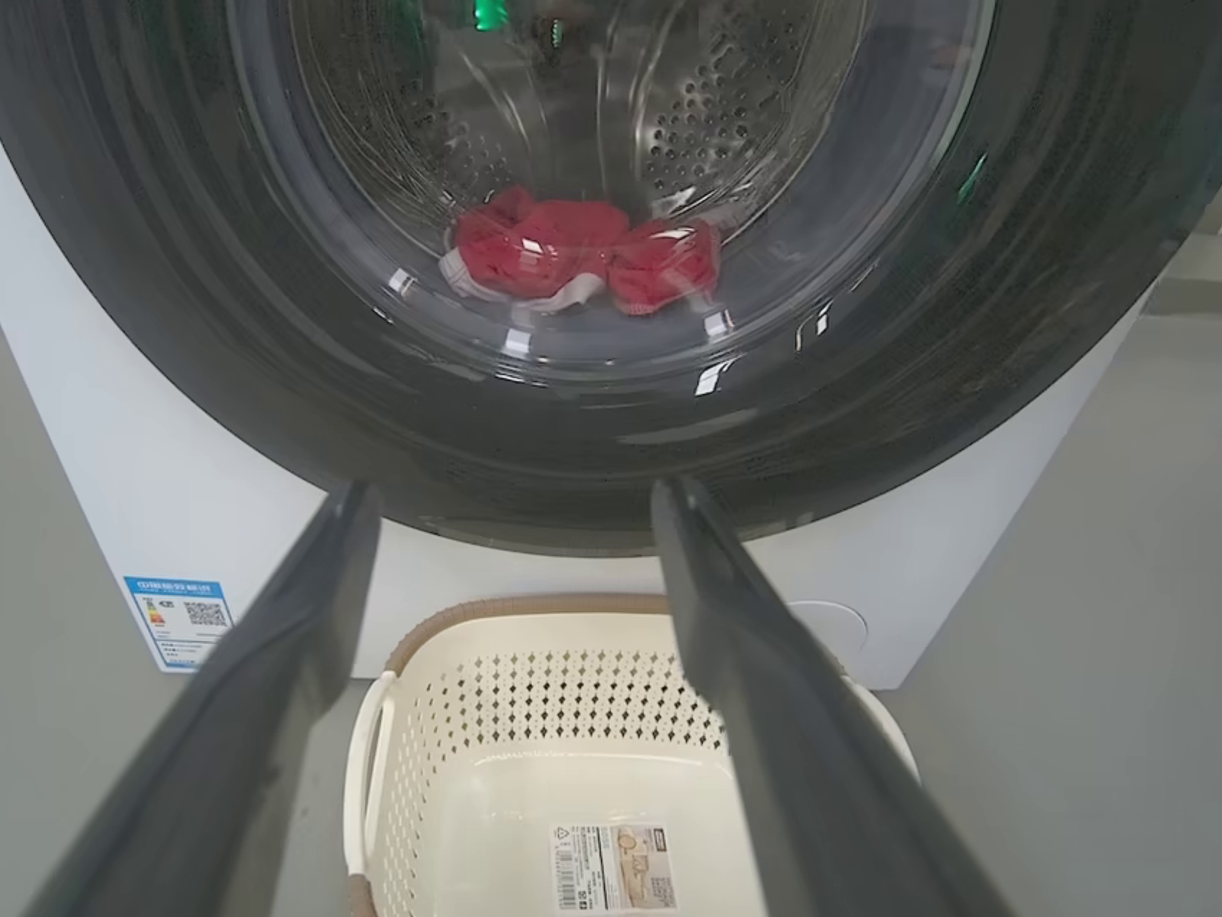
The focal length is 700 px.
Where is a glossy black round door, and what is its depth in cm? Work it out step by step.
Location: (69, 240)
Opposite edges: (42, 219), (1201, 219)
Size in pixels = 1201 - 42 = 1159 px
True size ≈ 47.7 cm
Distance = focal length × true size / size in pixels = 700 × 47.7 / 1159 = 28.8 cm
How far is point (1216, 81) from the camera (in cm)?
24.0
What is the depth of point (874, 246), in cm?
33.2
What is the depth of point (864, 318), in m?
0.337
